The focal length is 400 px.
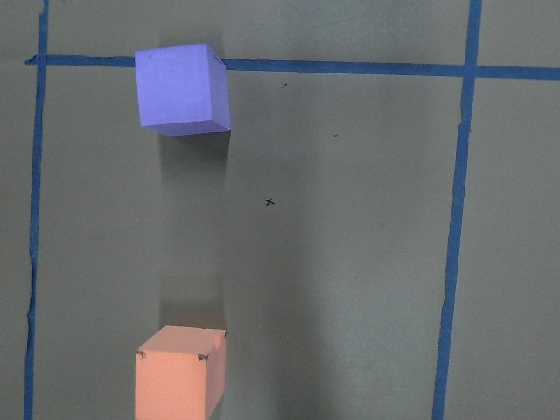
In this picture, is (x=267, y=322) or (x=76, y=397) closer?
(x=267, y=322)

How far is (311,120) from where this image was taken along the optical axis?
14.39 inches

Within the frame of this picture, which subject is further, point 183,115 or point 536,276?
point 536,276

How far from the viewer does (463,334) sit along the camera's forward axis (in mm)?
358

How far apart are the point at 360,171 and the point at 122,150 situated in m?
0.226

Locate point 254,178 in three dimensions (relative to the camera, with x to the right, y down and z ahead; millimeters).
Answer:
(-25, -28, 374)

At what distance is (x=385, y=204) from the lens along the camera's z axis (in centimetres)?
36.1

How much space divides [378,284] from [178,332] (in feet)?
0.616

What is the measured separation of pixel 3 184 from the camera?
1.333ft

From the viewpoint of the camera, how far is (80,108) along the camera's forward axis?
0.392 metres

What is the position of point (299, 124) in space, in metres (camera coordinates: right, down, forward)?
(0.017, -0.076, 0.367)

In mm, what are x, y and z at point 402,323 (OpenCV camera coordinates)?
(110, 103, 364)

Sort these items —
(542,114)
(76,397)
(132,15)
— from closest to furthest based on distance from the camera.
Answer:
(542,114)
(132,15)
(76,397)

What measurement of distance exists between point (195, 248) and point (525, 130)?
0.310m

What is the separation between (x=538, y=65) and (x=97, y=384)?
0.503 metres

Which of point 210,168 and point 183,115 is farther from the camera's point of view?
point 210,168

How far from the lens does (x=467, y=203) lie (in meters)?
0.353

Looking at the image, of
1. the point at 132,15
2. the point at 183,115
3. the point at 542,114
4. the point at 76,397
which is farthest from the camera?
the point at 76,397

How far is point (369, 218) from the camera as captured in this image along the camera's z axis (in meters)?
0.363

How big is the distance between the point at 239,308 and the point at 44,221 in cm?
21.4

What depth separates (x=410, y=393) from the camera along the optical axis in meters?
0.366

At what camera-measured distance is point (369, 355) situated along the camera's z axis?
36.9 centimetres

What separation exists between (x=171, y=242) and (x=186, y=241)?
0.016 m
